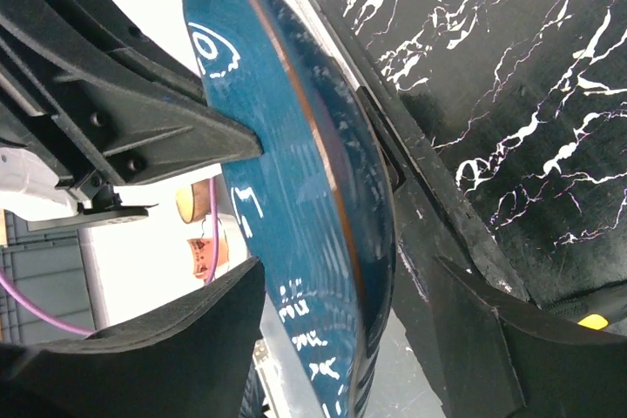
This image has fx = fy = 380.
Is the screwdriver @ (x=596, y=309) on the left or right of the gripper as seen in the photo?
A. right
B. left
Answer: A
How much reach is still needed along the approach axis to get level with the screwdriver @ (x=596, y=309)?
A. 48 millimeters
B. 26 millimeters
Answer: B
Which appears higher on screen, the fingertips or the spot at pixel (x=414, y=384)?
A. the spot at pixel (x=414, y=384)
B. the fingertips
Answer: B
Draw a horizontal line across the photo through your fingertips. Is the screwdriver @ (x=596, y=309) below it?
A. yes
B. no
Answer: A
